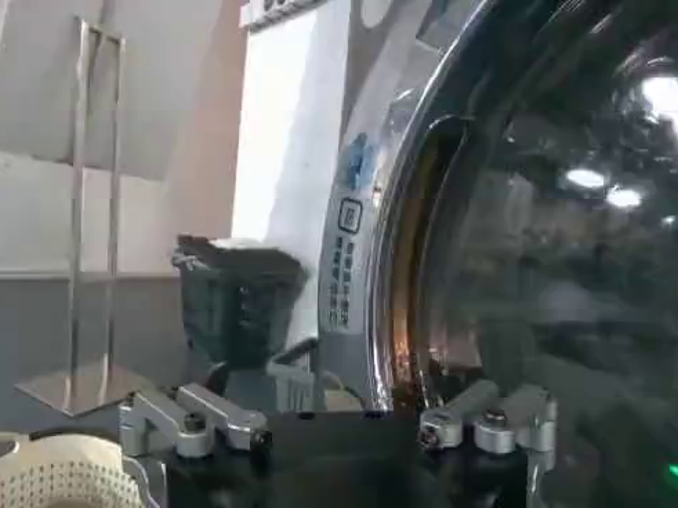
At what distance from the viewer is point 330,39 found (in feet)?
5.160

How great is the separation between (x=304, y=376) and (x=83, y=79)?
952 millimetres

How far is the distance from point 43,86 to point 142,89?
28.4 centimetres

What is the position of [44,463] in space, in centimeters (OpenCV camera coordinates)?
(-41.4, 29.4, 59.5)

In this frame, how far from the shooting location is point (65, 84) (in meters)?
1.123

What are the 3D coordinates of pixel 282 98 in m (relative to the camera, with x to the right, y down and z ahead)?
(-0.230, -0.622, 1.803)

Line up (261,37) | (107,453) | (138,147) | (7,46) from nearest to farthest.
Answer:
(107,453) → (7,46) → (138,147) → (261,37)

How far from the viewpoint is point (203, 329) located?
158.6 cm

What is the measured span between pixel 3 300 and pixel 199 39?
5.615ft

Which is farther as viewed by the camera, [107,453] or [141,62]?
[141,62]

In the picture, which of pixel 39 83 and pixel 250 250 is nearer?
pixel 39 83

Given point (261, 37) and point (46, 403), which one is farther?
point (261, 37)

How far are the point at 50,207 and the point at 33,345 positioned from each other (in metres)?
1.522

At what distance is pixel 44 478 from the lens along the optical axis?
594mm

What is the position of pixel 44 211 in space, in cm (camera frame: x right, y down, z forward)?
(-186.6, -26.7, 271.6)

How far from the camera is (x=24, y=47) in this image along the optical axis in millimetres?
1024

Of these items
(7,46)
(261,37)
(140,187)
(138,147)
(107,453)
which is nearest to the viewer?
(107,453)

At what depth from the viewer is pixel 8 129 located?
104.7cm

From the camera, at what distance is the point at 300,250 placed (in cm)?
166.4

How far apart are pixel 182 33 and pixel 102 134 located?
16.08 inches

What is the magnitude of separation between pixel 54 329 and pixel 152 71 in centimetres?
116.2

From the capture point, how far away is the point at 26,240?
266.8 cm

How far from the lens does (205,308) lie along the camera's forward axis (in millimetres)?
1560
